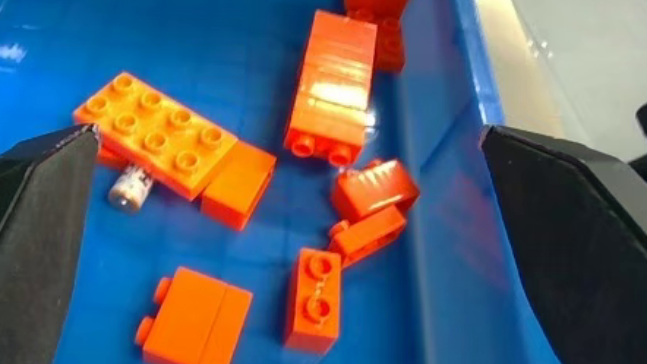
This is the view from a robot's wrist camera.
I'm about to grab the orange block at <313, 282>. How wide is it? 1.6 cm
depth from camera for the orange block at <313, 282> 19.6 cm
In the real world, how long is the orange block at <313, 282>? 3.4 cm
